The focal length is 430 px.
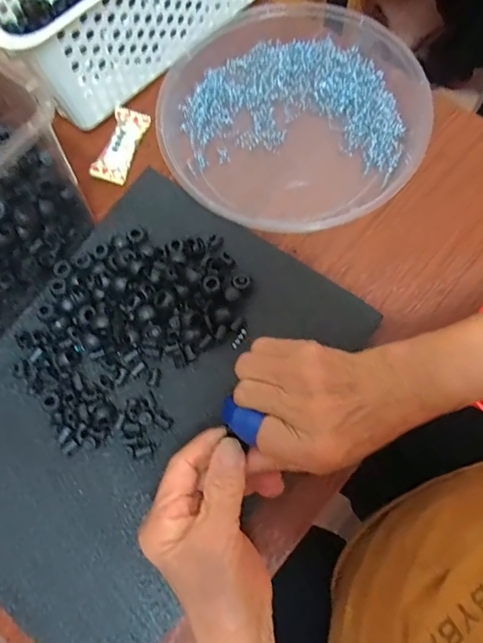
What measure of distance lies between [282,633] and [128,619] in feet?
0.793

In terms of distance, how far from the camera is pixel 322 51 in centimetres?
41.9

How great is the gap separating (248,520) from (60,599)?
0.456 feet

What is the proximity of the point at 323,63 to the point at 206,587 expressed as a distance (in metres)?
0.446

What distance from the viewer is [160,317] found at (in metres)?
0.340

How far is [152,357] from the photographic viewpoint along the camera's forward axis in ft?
1.121

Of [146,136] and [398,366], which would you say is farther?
[146,136]

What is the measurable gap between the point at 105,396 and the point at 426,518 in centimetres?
27.7

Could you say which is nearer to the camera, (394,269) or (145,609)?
(145,609)

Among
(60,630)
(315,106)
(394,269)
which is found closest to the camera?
(60,630)

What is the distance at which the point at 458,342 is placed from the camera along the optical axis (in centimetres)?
26.9

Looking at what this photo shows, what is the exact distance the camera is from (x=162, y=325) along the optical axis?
341mm

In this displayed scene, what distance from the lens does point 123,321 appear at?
13.45 inches

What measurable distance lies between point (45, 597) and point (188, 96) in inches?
17.00

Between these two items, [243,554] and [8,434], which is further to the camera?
[8,434]

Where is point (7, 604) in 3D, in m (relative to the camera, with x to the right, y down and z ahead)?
(-0.162, 0.197, 0.299)

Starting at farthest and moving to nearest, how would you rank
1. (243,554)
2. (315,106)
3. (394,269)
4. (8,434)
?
1. (315,106)
2. (394,269)
3. (8,434)
4. (243,554)

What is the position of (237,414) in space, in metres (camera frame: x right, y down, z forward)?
(-0.003, 0.056, 0.258)

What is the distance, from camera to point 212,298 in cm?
35.3

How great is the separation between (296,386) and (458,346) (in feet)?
0.359

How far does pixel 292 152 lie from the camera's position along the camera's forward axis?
1.314 ft

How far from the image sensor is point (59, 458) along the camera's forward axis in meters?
0.325

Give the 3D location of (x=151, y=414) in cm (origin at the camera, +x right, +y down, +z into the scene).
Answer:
(-6.9, 7.1, 32.8)
